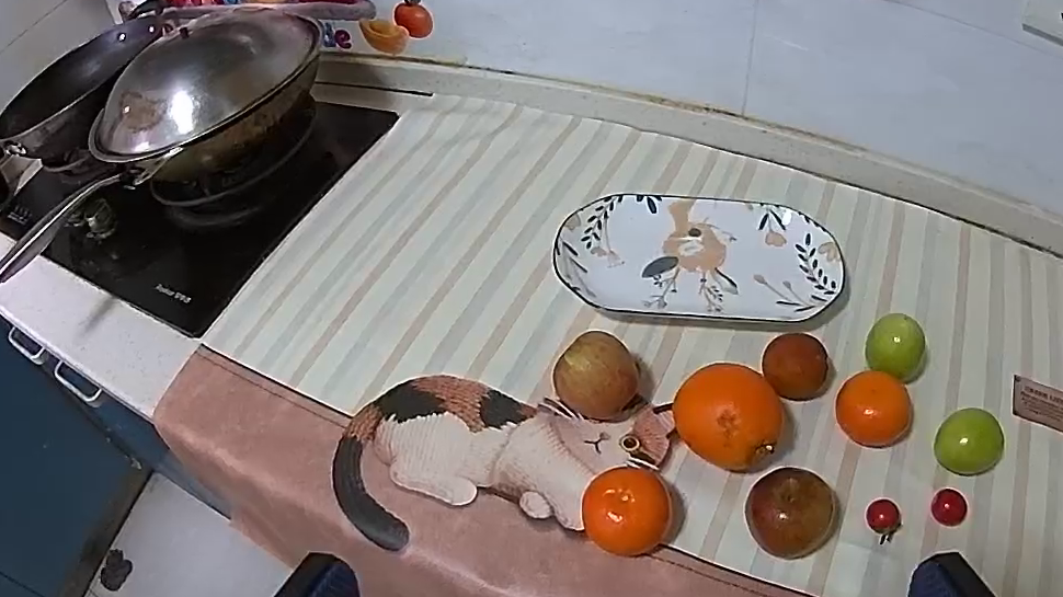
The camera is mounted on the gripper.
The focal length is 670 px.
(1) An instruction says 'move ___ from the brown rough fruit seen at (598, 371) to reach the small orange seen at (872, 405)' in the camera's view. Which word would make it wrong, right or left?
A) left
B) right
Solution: A) left
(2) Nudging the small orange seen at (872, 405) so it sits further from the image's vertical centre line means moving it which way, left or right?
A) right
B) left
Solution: A) right
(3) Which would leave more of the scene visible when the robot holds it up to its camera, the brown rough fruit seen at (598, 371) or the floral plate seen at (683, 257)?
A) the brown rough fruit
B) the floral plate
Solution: A) the brown rough fruit
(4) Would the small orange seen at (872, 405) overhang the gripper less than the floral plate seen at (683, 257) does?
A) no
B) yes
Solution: B) yes
